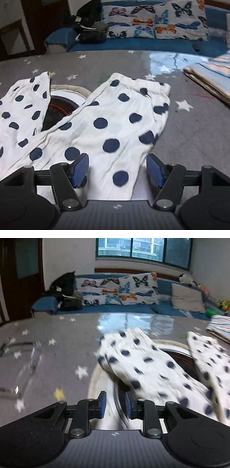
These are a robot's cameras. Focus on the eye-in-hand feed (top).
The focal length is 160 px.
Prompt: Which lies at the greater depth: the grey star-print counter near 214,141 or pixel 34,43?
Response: pixel 34,43

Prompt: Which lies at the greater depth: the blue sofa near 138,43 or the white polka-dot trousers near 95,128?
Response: the blue sofa

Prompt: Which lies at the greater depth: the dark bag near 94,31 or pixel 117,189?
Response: the dark bag near 94,31

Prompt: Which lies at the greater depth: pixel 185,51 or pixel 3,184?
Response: pixel 185,51

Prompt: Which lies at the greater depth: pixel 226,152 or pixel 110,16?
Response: pixel 110,16

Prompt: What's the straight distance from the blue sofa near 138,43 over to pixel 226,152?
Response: roughly 1.360 m

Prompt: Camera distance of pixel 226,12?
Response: roughly 1.185 m

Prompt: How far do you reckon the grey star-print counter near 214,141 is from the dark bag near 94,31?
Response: roughly 1.482 m

